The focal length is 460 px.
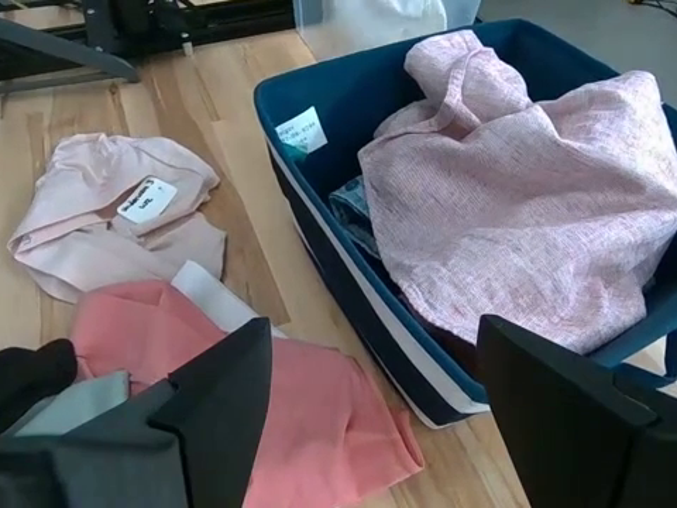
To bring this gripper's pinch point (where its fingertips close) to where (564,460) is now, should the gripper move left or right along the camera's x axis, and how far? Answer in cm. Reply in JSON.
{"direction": "right", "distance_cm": 2.5}

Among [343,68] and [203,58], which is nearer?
[343,68]

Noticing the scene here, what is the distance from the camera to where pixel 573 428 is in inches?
2.75

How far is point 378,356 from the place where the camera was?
327 millimetres

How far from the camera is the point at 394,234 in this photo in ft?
1.115

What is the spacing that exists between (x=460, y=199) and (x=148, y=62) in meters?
0.482

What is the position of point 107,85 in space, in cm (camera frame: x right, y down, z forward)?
(-28.6, -20.9, 56.5)

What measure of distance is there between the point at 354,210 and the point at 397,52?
14.0 centimetres

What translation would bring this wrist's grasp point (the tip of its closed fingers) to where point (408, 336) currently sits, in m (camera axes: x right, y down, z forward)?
(0.025, 0.023, 0.123)

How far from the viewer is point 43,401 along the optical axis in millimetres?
304

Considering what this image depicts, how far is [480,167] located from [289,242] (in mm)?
185

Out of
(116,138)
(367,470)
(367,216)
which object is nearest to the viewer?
(367,470)

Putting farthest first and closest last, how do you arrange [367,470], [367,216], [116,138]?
1. [116,138]
2. [367,216]
3. [367,470]

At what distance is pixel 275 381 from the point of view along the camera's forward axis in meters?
0.286

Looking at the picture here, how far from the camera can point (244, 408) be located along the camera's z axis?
0.082m

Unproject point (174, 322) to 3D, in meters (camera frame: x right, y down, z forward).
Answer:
(-0.117, 0.049, 0.326)

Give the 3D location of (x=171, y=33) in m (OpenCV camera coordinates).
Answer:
(-0.221, -0.292, 0.603)

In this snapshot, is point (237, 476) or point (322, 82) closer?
point (237, 476)

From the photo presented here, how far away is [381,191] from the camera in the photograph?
360 mm

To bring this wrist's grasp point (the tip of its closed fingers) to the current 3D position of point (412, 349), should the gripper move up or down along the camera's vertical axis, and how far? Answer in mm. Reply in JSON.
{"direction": "down", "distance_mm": 30}

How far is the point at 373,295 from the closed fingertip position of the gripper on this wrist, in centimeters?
14.2

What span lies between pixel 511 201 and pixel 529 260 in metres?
0.059

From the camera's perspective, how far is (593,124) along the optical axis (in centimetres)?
28.8

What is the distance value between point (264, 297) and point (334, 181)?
0.124 meters

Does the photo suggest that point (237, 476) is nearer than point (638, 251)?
Yes

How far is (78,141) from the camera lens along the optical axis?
45.7 cm

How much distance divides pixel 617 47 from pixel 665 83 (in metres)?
0.348
